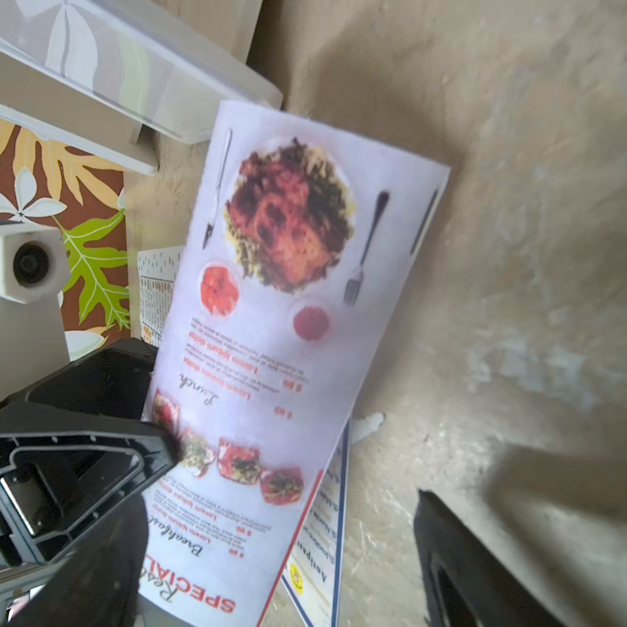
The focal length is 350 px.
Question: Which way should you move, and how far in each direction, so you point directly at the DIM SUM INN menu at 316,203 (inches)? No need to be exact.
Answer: 0 inches to the right and 3 inches up

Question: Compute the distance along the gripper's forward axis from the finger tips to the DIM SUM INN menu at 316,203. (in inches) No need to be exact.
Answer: 2 inches

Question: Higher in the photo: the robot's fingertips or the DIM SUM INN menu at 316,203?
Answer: the DIM SUM INN menu at 316,203

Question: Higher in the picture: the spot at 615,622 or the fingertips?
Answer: the fingertips

